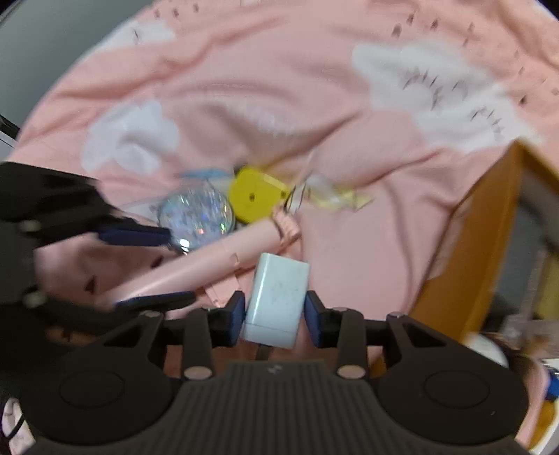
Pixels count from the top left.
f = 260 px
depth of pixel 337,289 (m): 0.19
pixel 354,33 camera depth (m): 0.24
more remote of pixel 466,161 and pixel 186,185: pixel 186,185
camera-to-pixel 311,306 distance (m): 0.12
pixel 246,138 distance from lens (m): 0.24
